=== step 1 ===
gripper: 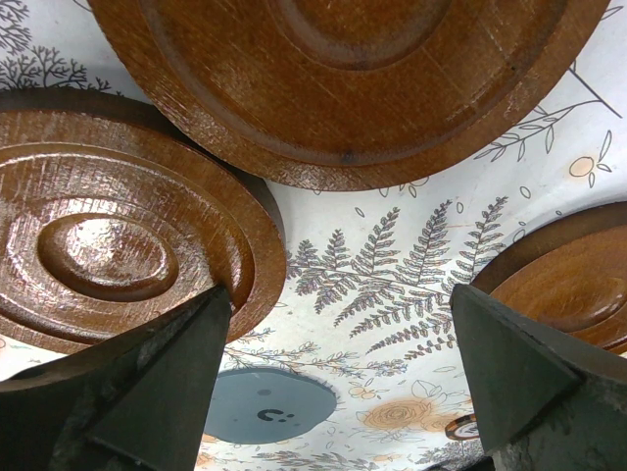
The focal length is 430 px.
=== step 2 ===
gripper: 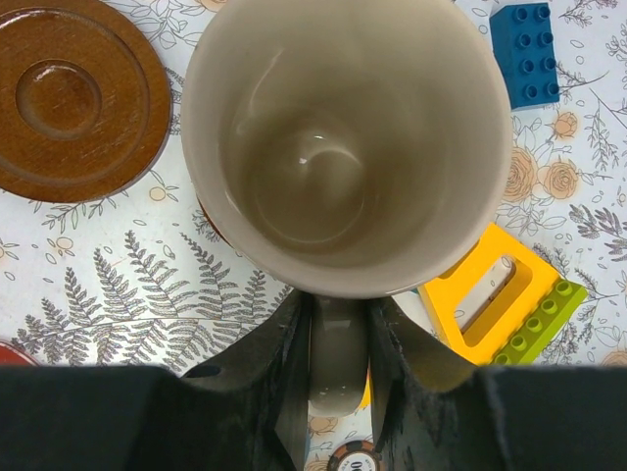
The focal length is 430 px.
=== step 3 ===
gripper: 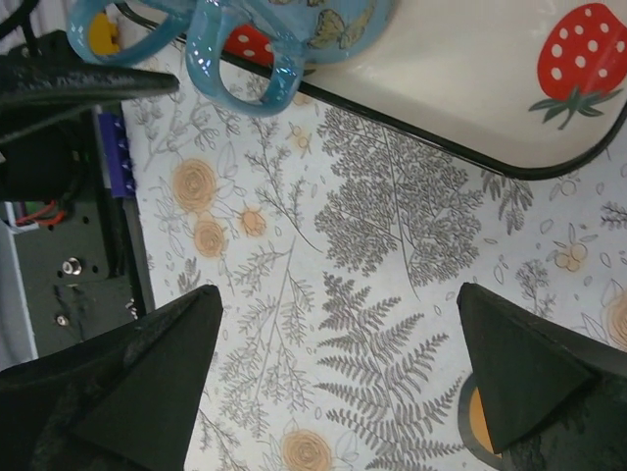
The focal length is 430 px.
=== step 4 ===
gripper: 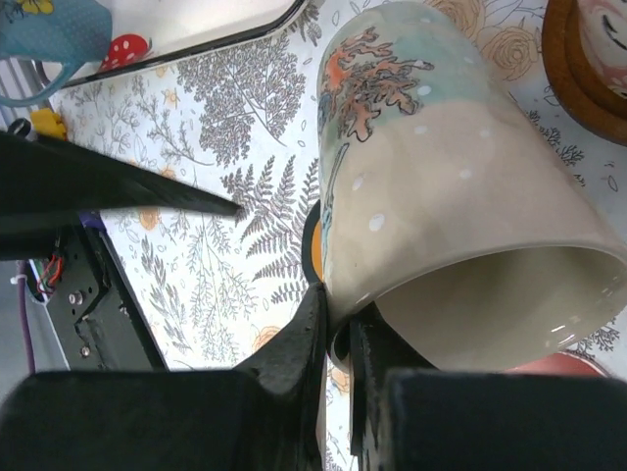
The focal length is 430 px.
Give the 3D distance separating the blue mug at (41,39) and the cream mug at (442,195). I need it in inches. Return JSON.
{"result_in": 15.2}
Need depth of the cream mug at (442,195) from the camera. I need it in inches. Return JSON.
{"result_in": 4.1}
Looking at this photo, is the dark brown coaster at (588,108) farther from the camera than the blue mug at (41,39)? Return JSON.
{"result": false}
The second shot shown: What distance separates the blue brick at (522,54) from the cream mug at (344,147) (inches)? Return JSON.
{"result_in": 6.8}
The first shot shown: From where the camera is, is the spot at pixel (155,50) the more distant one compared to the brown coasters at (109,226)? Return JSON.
{"result": false}
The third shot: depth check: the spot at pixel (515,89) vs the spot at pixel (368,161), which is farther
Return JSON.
{"result": "spot at pixel (368,161)"}
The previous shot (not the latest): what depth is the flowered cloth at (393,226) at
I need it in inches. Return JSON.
{"result_in": 10.6}
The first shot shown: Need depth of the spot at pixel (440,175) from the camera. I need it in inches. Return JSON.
{"result_in": 5.2}
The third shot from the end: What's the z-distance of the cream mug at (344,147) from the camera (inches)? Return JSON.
{"result_in": 6.8}
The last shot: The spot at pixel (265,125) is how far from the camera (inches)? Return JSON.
{"result_in": 12.0}
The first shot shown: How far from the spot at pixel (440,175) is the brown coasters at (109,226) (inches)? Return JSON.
{"result_in": 4.0}
